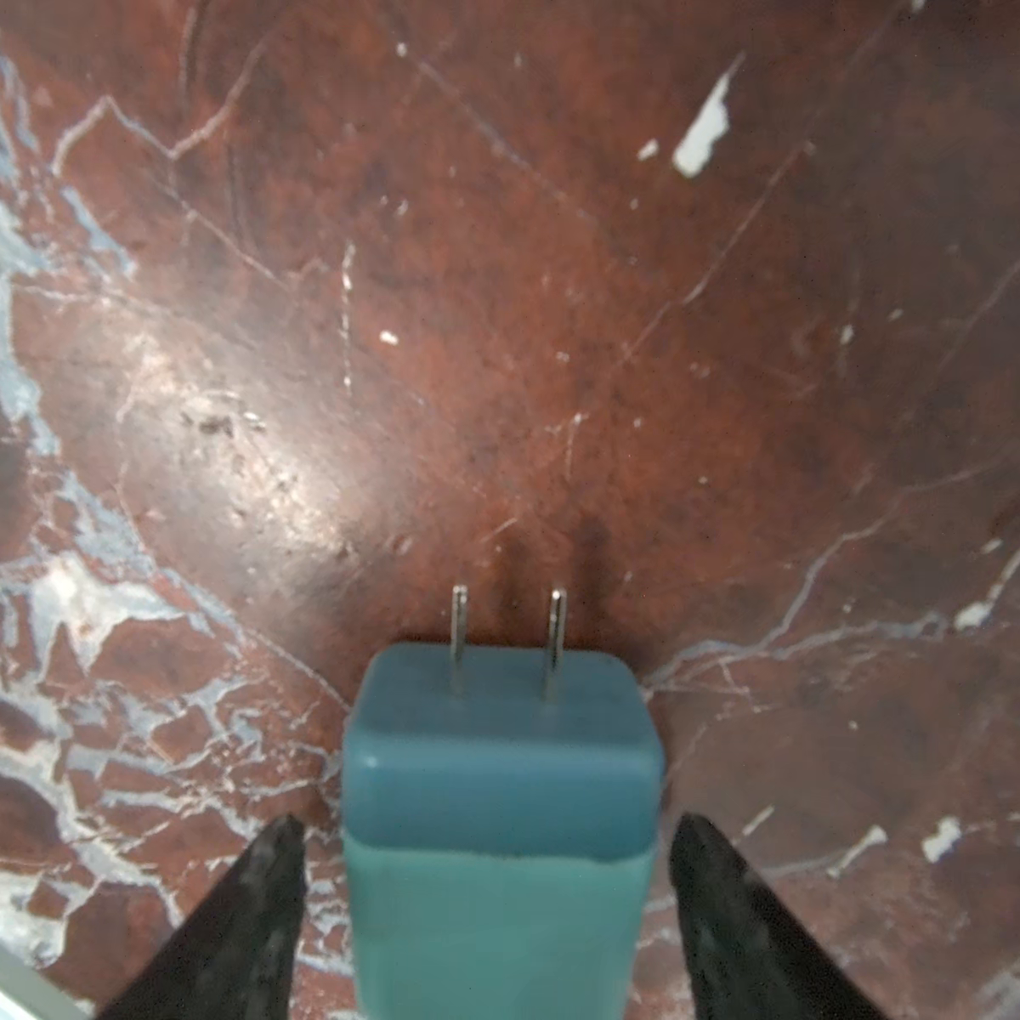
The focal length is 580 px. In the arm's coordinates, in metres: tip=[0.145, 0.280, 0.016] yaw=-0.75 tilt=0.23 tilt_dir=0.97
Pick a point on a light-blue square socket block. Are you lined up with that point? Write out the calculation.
Light-blue square socket block: pixel (500, 784)
Spot straight below the gripper: (474, 842)
Error right in the image ≈ 0.004 m
Error up in the image ≈ 0.021 m
Image right, in the arm's axes = (cos(yaw), sin(yaw)) = (cos(-0.75), sin(-0.75)) = (0.732, -0.682)
Image up, in the arm's axes = (-sin(yaw), cos(yaw)) = (0.682, 0.732)
Move = error right · image right + error up · image up = 0.004 · (0.732, -0.682) + 0.021 · (0.682, 0.732) = (0.017, 0.013) m
New position = tip + move = (0.145, 0.280) + (0.017, 0.013) = (0.162, 0.293) m
Length of the move = √(0.017² + 0.013²) = 0.021 m
Lined up (within 0.02 m)? 0.021 ≥ 0.02, so no
